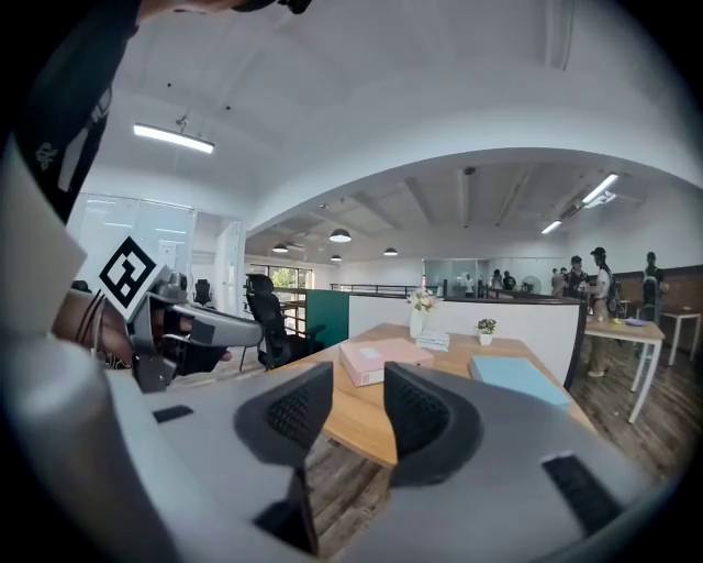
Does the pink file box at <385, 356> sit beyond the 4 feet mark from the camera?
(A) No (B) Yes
A
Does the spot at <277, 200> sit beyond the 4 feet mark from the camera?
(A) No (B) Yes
B
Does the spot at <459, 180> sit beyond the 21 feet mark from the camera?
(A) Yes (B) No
B
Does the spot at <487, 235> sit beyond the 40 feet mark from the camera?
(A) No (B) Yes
A
